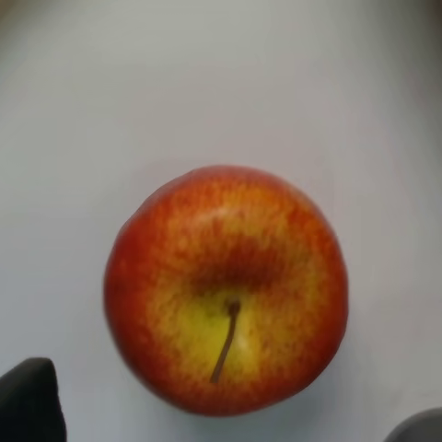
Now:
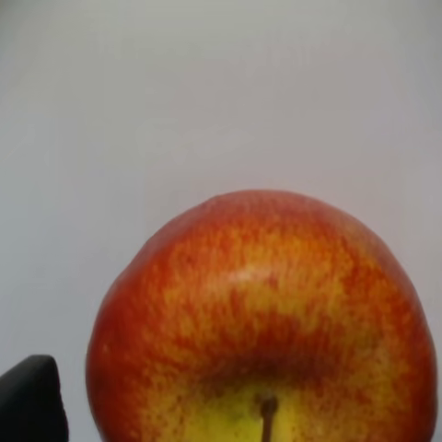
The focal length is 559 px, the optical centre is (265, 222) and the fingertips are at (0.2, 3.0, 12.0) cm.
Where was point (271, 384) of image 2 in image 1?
[236, 290]
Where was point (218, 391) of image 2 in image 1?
[201, 293]
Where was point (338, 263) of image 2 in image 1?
[284, 206]
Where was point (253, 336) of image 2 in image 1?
[227, 250]
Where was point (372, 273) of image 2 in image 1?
[306, 215]
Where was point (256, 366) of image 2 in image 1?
[228, 272]
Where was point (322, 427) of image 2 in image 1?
[270, 318]
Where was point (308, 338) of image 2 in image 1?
[263, 253]
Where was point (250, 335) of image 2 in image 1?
[225, 250]
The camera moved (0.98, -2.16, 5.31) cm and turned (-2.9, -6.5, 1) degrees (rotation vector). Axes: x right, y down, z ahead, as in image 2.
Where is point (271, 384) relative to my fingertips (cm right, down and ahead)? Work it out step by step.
Same point in image 1: (236, 290)
Lens distortion: small
Corrected for the turn = (236, 290) rotated by (2.9, 6.5, -1) degrees = (300, 261)
Shift in y = 261 - 384 = -123 px
Pixels from centre = 261 - 222 = 39 px
Depth = (focal length × move down - pixels from centre × move ahead) / shift = (559 × (-2.16) - 39 × 5.31) / (-123) = (-1207.44 - 207.09) / (-123) = -1414.53 / (-123) = 11.5 cm
Right of the camera = (x - centre x) × depth / focal length = (271 - 265) × 11.5 / 559 = 0.1 cm
Down from the camera = (y - centre y) × depth / focal length = (384 - 222) × 11.5 / 559 = 3.3 cm
Offset = (right, down, depth) - fingertips = (0.1, 3.3, 11.5) - (0.2, 3.0, 12.0) = (-0.1, 0.3, -0.5) cm
Between the fingers? yes
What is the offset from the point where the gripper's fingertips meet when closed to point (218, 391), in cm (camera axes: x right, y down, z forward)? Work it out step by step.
Same point in image 1: (201, 293)
Lens distortion: small
Corrected for the turn = (201, 293) rotated by (2.9, 6.5, -1) degrees = (266, 265)
Shift in y = 265 - 391 = -126 px
Pixels from centre = 265 - 222 = 43 px
Depth = (focal length × move down - pixels from centre × move ahead) / shift = (559 × (-2.16) - 43 × 5.31) / (-126) = (-1207.44 - 228.33) / (-126) = -1435.77 / (-126) = 11.4 cm
Right of the camera = (x - centre x) × depth / focal length = (218 - 265) × 11.4 / 559 = -1.0 cm
Down from the camera = (y - centre y) × depth / focal length = (391 - 222) × 11.4 / 559 = 3.4 cm
Offset = (right, down, depth) - fingertips = (-1.0, 3.4, 11.4) - (0.2, 3.0, 12.0) = (-1.2, 0.4, -0.6) cm
Between the fingers? yes
